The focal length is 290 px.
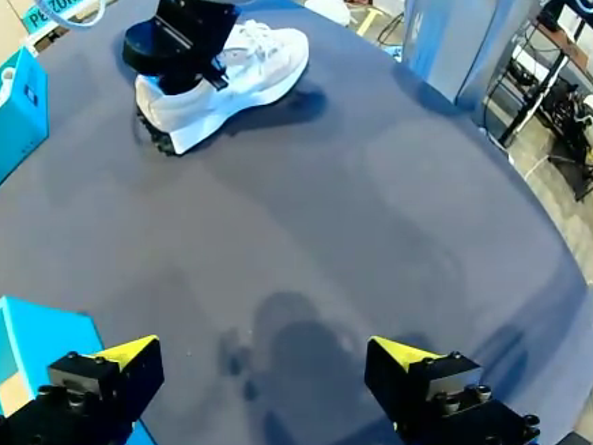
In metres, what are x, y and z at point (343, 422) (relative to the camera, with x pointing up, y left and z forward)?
(-0.207, -0.055, 0.246)

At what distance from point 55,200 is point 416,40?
92.5 cm

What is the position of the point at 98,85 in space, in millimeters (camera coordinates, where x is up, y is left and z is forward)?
(305, 415, 459)

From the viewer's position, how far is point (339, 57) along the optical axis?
0.45 meters

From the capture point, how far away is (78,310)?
28.3 centimetres

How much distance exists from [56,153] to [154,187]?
0.27 metres

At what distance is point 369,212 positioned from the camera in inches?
13.27

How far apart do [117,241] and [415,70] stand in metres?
0.87

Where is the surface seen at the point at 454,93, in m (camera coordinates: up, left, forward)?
(0.393, -0.494, 0.721)

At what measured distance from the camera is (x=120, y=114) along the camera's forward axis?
1.353 feet

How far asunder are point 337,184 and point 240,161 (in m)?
0.13

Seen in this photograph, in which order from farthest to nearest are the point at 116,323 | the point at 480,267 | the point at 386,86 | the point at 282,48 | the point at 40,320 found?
the point at 386,86 → the point at 282,48 → the point at 480,267 → the point at 116,323 → the point at 40,320

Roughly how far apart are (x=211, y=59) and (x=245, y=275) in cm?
24.7

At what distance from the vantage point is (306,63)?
0.45 m

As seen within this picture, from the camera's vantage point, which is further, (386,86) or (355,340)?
(386,86)

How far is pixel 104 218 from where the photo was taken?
335 millimetres

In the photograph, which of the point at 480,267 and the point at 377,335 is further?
the point at 480,267

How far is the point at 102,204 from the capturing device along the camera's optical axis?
0.34 metres

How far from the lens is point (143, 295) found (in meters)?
0.30

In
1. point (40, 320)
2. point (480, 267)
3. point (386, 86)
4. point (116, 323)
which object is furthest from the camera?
point (386, 86)

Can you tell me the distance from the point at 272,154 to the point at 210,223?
0.400ft

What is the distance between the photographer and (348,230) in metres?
0.33

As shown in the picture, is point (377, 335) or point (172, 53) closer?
point (172, 53)
